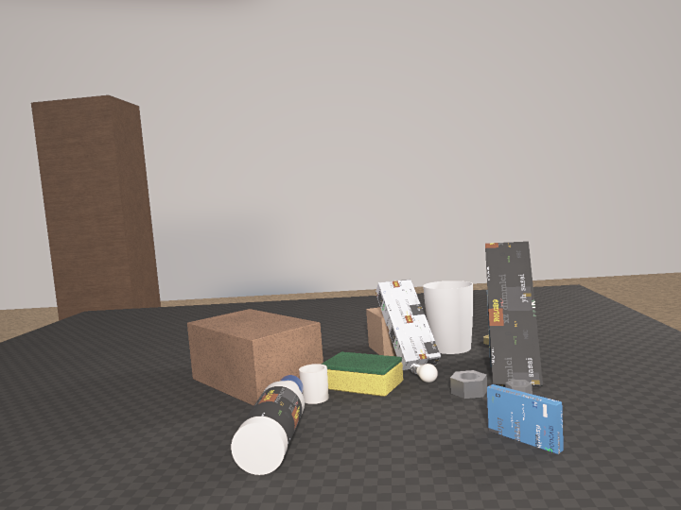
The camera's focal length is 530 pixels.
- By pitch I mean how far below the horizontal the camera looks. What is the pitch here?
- 6 deg.
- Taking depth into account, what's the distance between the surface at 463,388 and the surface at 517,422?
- 11.8 centimeters.
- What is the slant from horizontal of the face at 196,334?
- 90 deg.
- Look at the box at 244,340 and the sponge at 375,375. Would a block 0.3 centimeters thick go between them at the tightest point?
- Yep.
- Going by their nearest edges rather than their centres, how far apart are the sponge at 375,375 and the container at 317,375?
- 1.4 centimeters.
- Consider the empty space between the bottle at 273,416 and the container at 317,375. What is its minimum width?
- 0.9 centimeters.
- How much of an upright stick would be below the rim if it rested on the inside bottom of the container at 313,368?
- 3.4 centimeters.
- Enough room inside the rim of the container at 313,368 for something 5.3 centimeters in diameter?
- Nope.
